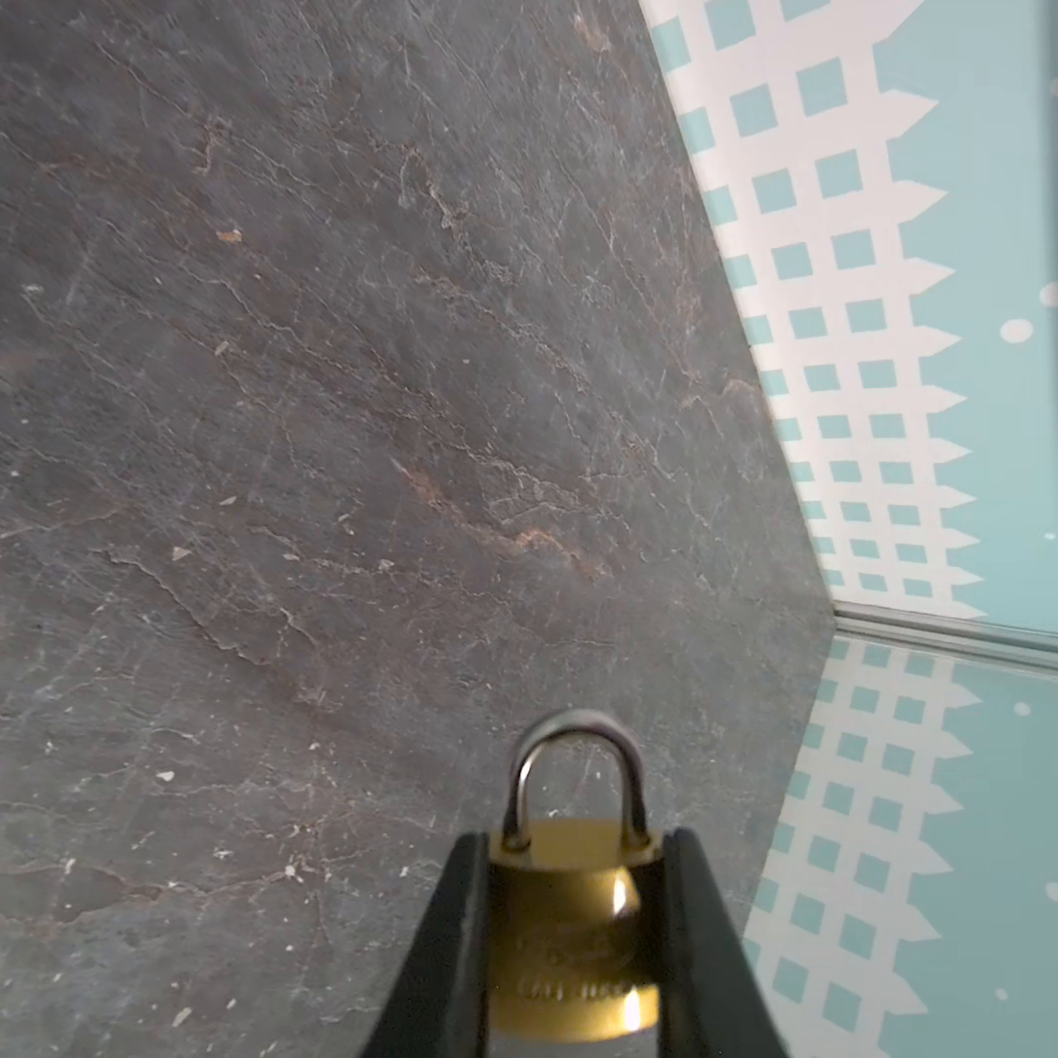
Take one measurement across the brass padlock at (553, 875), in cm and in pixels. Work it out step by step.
True size ≈ 2.2 cm
Edges: (489, 875), (660, 876)
Size in pixels = sqrt((660 - 489)^2 + (876 - 875)^2) = 171 px
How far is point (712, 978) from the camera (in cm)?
6.6
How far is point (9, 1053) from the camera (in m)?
0.208
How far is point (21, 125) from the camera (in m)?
0.198
